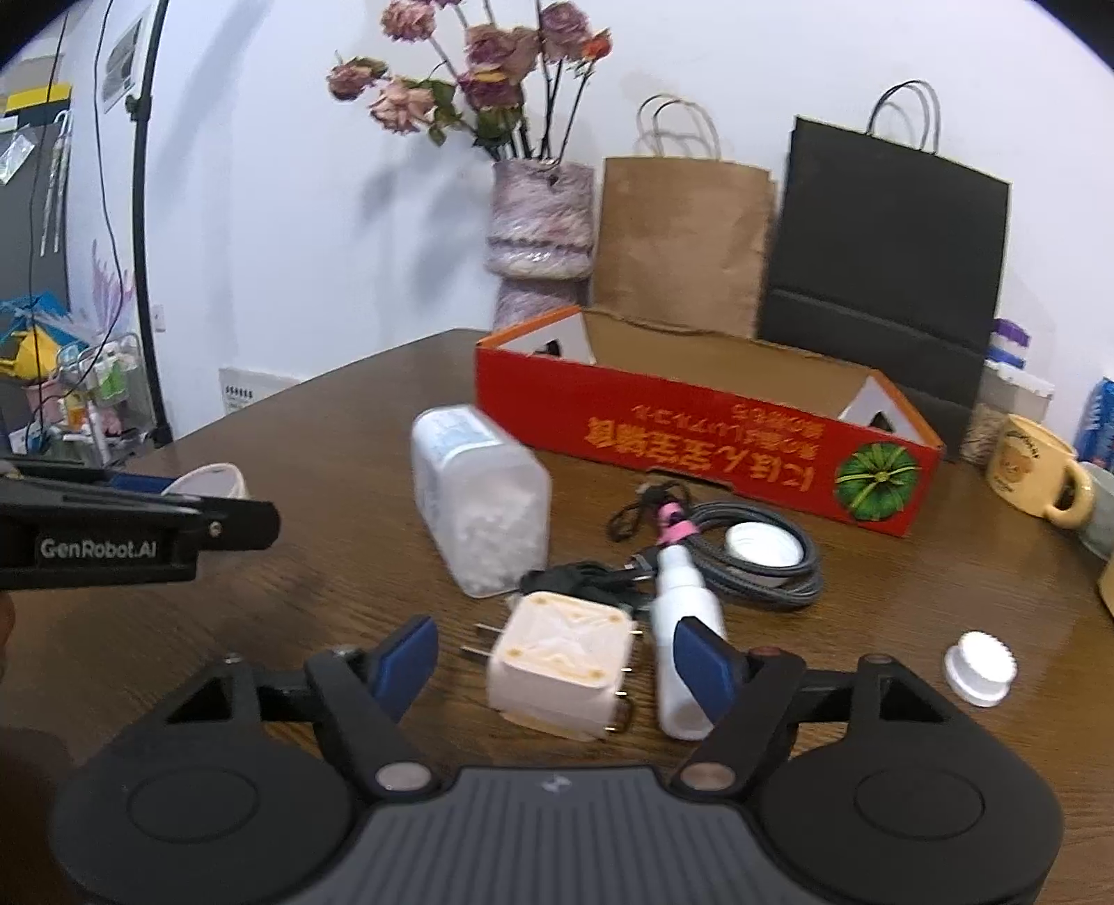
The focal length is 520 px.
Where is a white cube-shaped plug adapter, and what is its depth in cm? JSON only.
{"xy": [562, 651], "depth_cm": 16.6}
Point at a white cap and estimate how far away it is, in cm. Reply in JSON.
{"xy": [980, 667], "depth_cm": 17.6}
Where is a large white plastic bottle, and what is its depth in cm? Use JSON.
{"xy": [682, 592], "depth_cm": 20.6}
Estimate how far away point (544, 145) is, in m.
0.484
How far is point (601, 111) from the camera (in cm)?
54.0
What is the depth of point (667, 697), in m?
0.165
